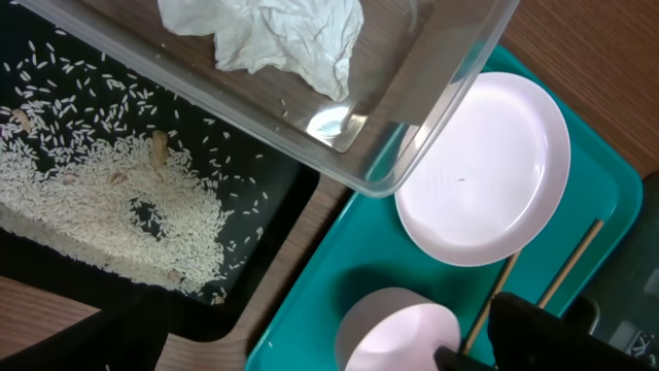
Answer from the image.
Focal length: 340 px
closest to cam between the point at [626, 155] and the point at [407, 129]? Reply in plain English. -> The point at [407, 129].
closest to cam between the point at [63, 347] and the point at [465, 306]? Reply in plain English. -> The point at [63, 347].
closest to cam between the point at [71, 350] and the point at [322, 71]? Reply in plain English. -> The point at [71, 350].
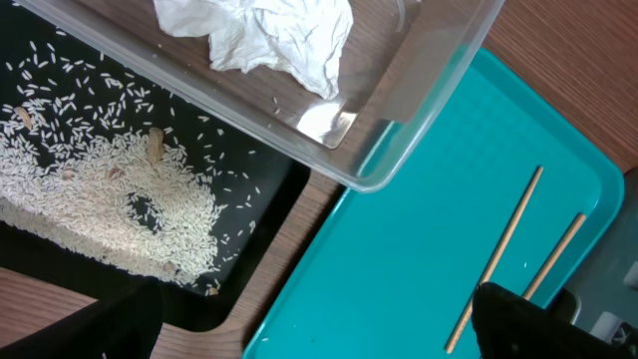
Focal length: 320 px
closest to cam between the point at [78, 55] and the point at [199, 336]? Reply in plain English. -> The point at [78, 55].
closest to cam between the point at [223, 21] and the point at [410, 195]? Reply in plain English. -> The point at [223, 21].
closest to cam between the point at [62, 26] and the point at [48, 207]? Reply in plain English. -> The point at [62, 26].
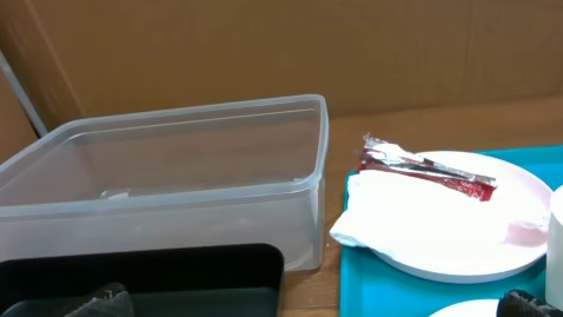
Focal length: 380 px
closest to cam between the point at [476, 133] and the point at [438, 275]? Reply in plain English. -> The point at [438, 275].
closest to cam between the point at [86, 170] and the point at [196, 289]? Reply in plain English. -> The point at [196, 289].
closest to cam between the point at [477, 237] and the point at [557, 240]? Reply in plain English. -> The point at [557, 240].
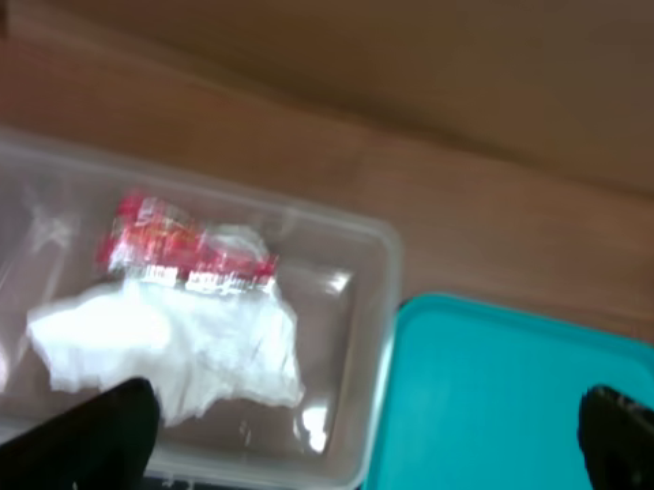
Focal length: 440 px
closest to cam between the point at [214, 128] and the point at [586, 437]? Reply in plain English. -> The point at [586, 437].
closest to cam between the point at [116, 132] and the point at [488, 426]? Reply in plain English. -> The point at [488, 426].
